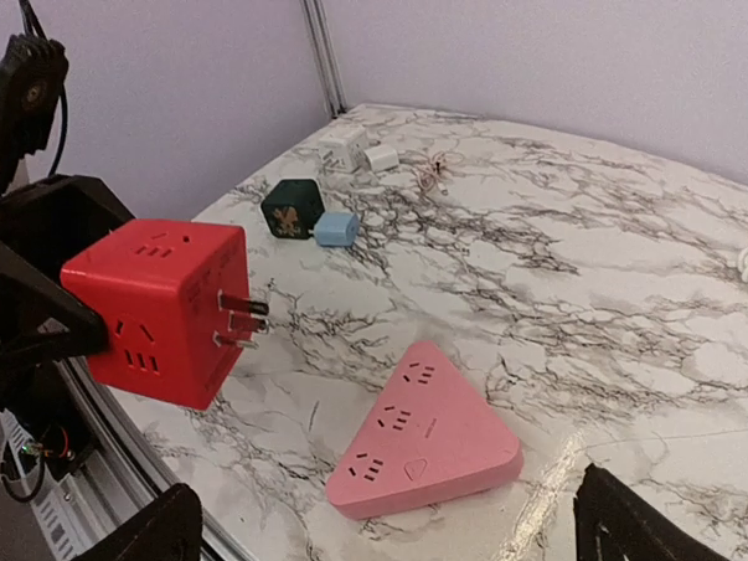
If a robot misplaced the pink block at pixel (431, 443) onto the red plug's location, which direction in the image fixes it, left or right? right
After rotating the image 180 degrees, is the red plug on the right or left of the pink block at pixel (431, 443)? right
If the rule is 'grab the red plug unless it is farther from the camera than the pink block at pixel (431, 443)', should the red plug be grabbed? yes
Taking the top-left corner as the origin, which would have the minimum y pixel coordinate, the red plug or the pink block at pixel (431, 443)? the red plug
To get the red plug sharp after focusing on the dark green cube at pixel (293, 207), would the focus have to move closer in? yes
